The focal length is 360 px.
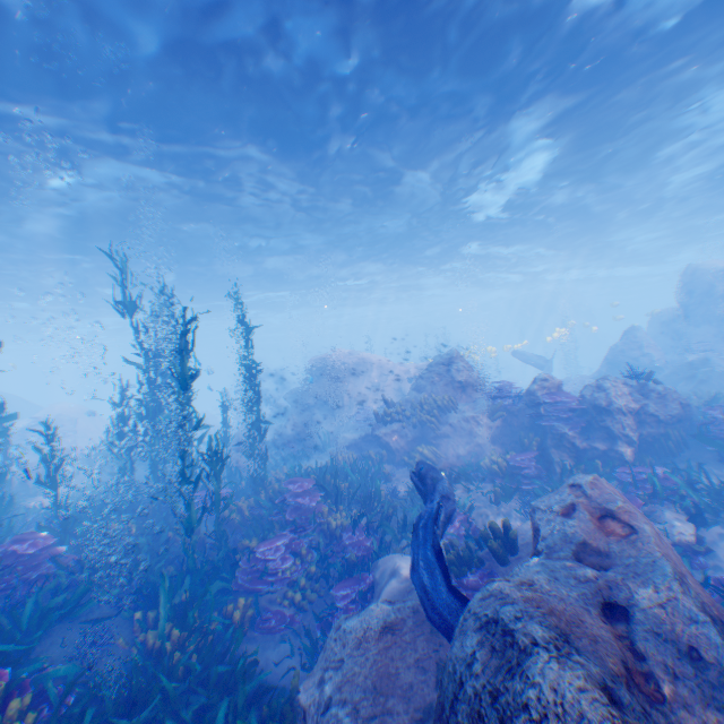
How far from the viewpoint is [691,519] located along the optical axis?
7.29 meters

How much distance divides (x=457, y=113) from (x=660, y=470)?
12373 mm

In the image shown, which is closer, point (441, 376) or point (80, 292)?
point (441, 376)

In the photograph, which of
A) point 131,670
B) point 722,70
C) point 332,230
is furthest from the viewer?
point 332,230

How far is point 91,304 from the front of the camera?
3353 cm

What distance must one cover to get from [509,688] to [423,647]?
263 cm

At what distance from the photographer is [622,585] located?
3971 mm

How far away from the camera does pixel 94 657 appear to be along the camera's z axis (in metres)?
5.74

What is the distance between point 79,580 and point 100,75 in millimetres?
12324

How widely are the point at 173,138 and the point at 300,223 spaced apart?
848cm

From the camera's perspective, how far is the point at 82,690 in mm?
5031

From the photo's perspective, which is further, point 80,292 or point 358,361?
point 80,292

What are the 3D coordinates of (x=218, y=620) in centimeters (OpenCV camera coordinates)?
(-263, 474, 664)

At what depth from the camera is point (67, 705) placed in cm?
480

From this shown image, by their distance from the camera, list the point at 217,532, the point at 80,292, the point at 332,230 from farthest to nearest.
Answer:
the point at 80,292
the point at 332,230
the point at 217,532

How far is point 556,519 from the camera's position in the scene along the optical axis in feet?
17.4

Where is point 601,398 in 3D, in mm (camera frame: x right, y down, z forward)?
(6599, 1014, 9984)

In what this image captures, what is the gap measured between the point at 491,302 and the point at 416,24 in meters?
53.2

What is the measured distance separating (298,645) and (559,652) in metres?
5.80

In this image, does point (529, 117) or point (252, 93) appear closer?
point (252, 93)

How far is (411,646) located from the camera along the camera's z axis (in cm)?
494

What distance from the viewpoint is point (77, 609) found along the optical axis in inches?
264

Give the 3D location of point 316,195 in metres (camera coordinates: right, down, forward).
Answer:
(-2.18, -7.93, 17.20)
